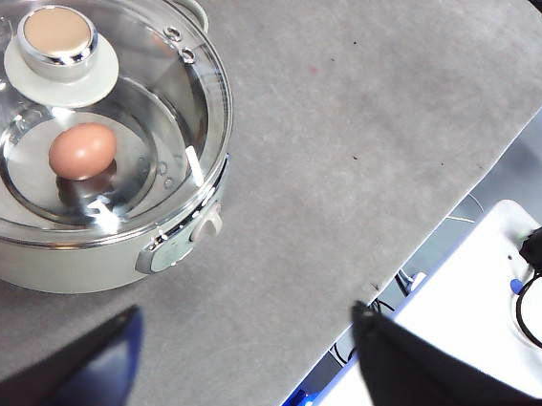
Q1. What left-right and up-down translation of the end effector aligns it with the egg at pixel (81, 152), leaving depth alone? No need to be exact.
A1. 5 inches to the left and 0 inches up.

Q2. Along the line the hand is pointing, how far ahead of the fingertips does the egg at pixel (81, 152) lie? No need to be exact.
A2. 9 inches.

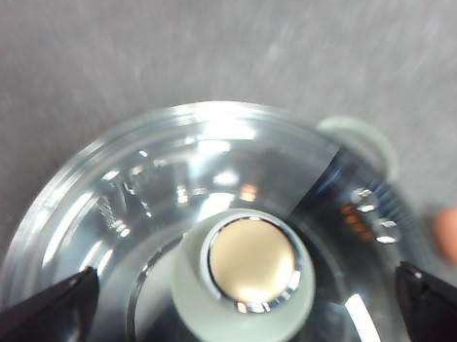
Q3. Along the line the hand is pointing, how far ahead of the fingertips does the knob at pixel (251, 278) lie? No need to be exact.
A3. 2 inches.

